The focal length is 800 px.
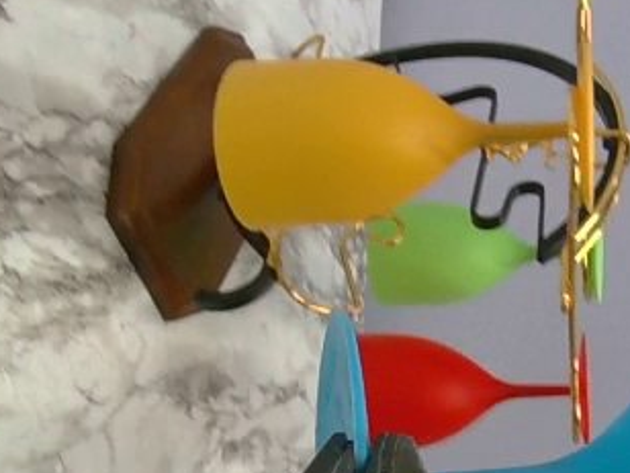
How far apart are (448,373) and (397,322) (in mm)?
426

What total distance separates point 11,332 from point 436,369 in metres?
0.248

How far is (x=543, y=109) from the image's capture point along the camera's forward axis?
934 millimetres

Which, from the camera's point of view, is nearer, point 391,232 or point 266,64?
point 266,64

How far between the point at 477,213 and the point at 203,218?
19.0 cm

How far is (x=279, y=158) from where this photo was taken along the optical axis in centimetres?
37.7

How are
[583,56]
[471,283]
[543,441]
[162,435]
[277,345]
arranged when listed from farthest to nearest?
[543,441] → [277,345] → [471,283] → [162,435] → [583,56]

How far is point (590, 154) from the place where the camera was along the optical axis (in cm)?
33.1

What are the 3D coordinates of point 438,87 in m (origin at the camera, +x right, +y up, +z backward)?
(0.151, 0.178, -0.988)

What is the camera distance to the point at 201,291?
48.8 centimetres

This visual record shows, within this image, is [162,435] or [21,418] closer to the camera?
[21,418]

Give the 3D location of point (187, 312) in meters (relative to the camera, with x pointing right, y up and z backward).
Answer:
(-0.085, -0.052, -0.552)

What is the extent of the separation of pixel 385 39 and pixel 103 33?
21.73 inches

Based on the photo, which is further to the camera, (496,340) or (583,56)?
(496,340)

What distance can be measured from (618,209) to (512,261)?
1.156ft

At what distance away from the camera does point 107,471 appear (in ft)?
1.578

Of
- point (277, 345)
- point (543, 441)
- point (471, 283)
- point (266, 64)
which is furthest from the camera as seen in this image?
point (543, 441)

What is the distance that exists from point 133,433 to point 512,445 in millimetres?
490

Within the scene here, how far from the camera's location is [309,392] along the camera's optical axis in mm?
765

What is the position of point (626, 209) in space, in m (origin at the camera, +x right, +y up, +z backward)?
(0.344, 0.031, -0.866)

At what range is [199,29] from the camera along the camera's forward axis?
59.8 cm

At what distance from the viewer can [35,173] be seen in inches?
17.35

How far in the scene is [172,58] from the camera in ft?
1.857
